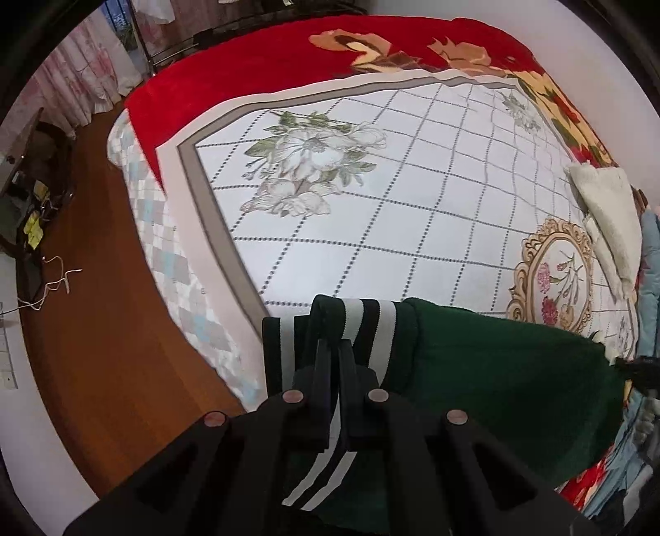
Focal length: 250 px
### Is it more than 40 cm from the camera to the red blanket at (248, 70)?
No.

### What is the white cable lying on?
The white cable is lying on the brown floor.

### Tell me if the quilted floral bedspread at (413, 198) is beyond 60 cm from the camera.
No.

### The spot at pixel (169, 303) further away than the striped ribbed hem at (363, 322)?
Yes.

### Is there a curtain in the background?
Yes, a pink and white curtain hangs in the background.

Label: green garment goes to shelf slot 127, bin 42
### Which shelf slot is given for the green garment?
Slot 127

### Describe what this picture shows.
A black gripper reaches over a bed with a floral cover, where a dark green garment with white stripes lies near other clothes.

